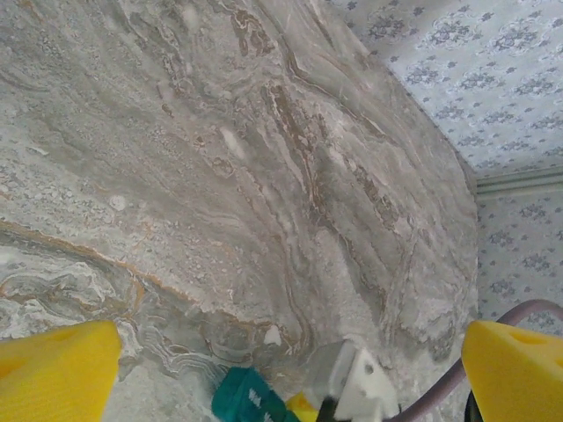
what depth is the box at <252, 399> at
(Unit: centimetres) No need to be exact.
26 centimetres

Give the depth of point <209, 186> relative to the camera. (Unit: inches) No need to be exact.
11 inches

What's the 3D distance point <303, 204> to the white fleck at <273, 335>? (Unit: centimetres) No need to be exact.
14 centimetres

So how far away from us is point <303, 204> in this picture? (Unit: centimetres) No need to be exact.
37 centimetres

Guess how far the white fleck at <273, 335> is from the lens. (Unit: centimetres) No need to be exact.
32 centimetres

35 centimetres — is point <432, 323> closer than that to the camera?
no

